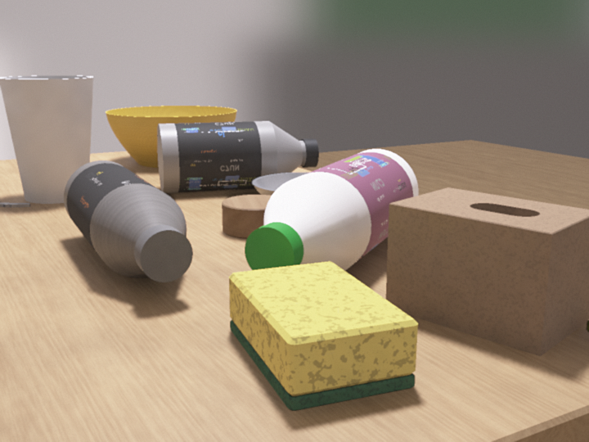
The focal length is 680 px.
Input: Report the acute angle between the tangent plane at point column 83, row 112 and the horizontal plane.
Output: 84 degrees
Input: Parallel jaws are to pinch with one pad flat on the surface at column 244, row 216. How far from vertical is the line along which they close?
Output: 90 degrees
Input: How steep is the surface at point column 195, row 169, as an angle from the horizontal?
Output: 79 degrees
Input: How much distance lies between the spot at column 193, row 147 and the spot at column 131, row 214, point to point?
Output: 26 centimetres
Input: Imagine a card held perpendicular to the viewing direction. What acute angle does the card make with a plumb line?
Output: 14 degrees
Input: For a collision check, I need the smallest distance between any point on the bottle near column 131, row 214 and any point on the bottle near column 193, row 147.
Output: 11 centimetres
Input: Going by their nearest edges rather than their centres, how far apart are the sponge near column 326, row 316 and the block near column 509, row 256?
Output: 3 centimetres
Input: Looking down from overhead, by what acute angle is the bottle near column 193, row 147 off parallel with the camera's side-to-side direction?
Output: 15 degrees
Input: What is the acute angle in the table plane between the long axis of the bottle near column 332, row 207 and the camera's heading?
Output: 25 degrees
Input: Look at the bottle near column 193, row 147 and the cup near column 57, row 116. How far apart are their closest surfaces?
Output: 6 centimetres
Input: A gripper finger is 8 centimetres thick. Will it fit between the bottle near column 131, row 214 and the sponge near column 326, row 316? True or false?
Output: false
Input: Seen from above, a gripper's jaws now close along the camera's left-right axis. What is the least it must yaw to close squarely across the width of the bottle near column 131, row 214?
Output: 27 degrees
